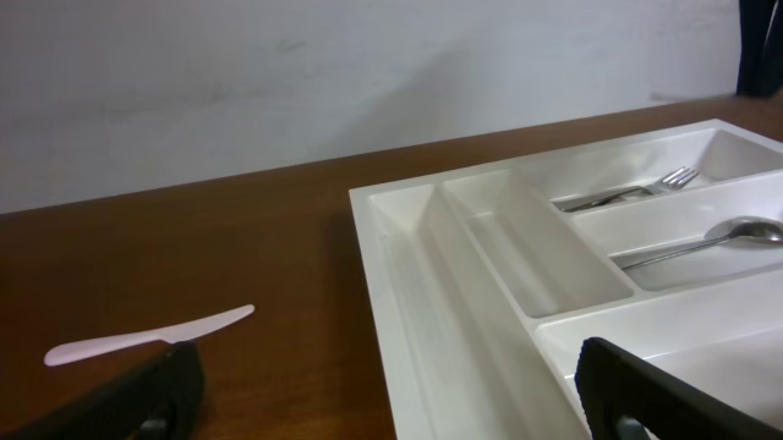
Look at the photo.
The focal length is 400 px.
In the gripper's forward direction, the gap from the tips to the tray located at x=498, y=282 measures 16 centimetres.
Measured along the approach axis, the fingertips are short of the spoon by 24 centimetres.
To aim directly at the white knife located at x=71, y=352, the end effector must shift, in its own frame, down.
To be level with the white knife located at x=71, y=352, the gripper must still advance 18 centimetres.
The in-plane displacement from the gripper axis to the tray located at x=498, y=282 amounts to 7 centimetres right and 9 centimetres down.
